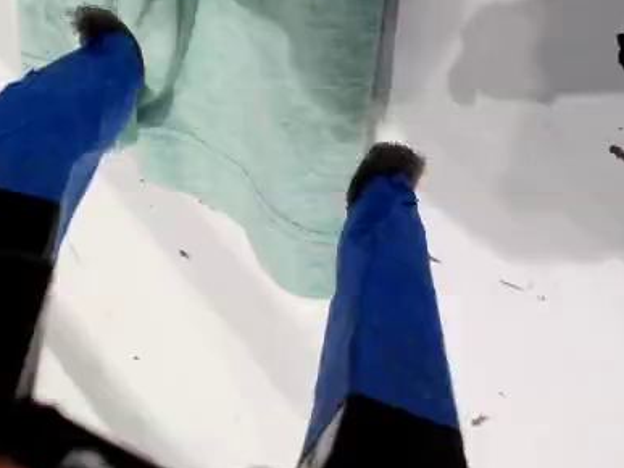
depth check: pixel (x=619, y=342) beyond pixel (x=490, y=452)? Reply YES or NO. NO.
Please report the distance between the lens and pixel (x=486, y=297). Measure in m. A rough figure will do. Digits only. 0.22
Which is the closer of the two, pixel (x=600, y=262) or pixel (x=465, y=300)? pixel (x=600, y=262)
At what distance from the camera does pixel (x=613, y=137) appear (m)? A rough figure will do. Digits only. 0.17
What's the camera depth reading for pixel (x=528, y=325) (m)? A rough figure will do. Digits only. 0.21
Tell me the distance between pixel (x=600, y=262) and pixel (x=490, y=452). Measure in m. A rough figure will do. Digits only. 0.09
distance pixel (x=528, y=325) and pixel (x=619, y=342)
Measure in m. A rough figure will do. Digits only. 0.03
